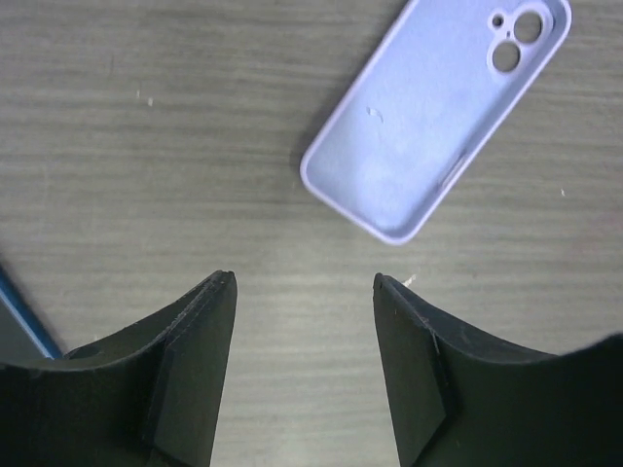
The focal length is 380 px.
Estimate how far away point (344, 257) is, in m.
0.227
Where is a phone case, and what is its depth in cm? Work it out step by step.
Pixel: (431, 96)
Edge pixels: (377, 49), (490, 136)
Size in the image = sqrt((490 - 377)**2 + (136 - 49)**2) = 143 px
True size ~ 7.8 cm
Depth = focal length * true size / size in the image = 380 * 7.8 / 143 = 20.7 cm
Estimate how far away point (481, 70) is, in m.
0.202
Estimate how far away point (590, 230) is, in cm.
23.9
